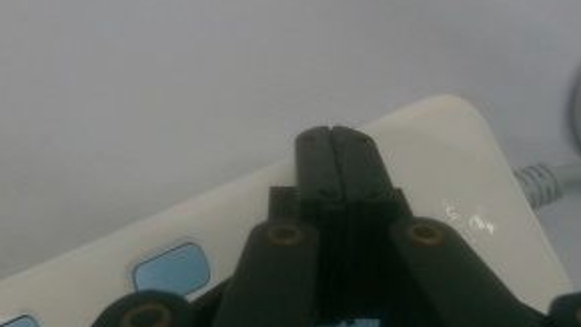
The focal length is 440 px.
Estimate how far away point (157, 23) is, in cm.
15.4
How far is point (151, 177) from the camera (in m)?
0.14
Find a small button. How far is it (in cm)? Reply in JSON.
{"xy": [175, 271], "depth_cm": 10.9}
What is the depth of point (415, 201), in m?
0.12
